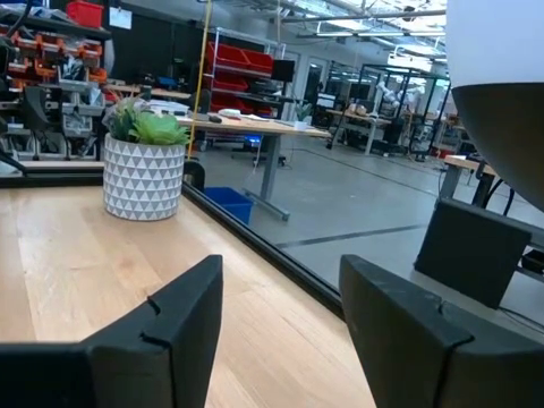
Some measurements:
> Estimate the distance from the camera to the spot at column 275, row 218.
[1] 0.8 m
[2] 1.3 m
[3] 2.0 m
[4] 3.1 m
4
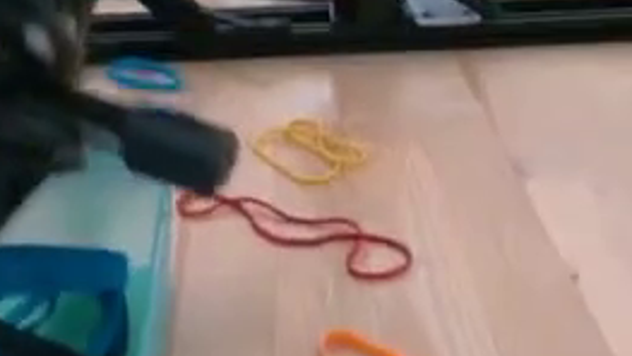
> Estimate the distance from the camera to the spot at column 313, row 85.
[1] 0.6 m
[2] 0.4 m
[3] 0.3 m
1
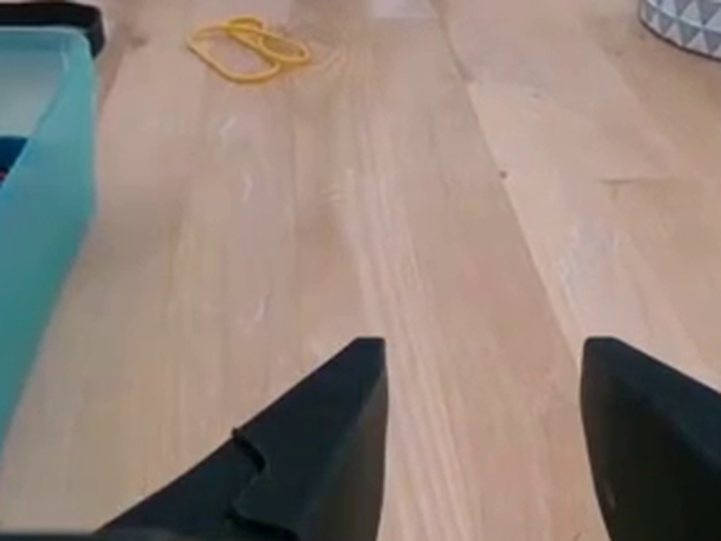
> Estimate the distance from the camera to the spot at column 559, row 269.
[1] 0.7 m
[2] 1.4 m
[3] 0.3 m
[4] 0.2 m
3
